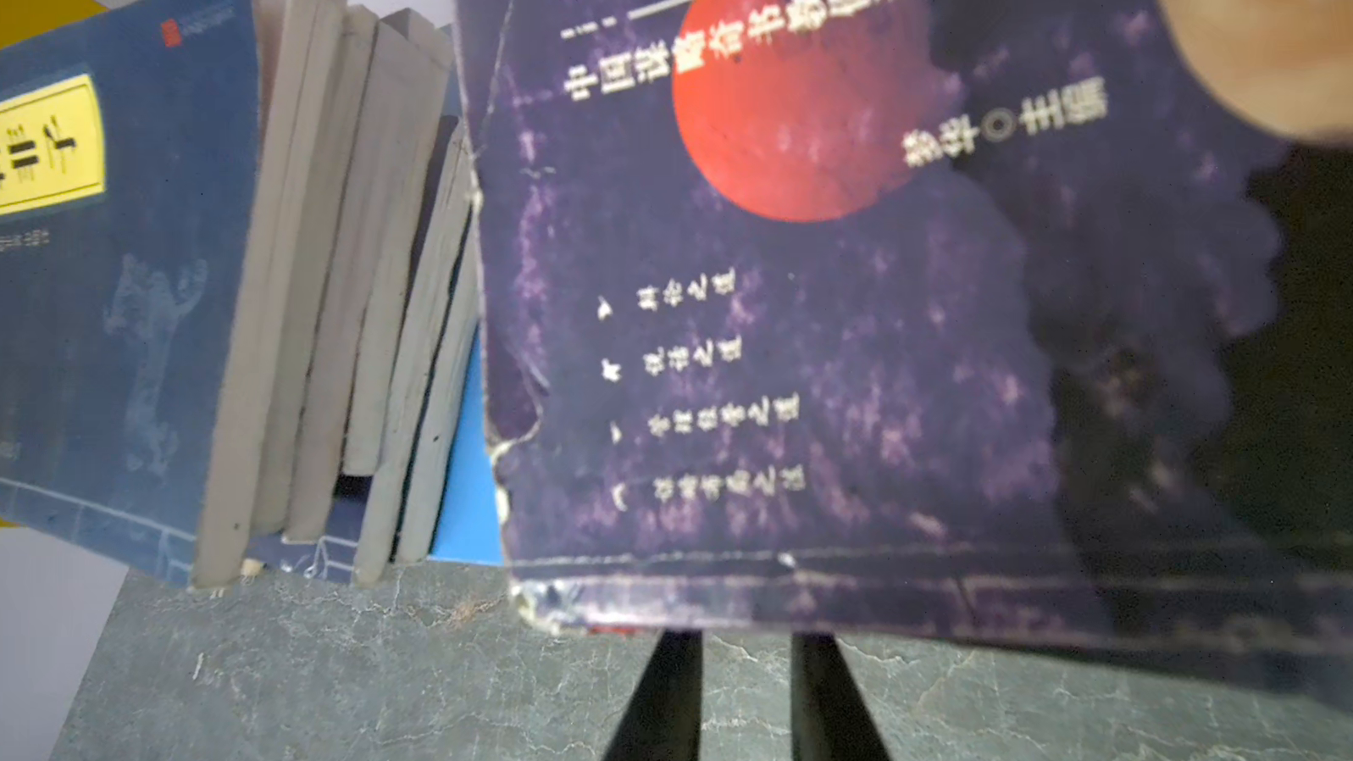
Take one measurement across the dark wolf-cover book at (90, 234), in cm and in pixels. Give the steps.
Actual span ≈ 13.2 cm
Endpoints: (90, 19), (90, 548)
Span in pixels = 548 − 19 = 529 px
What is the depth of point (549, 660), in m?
0.30
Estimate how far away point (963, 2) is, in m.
0.06
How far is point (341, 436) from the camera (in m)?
0.14
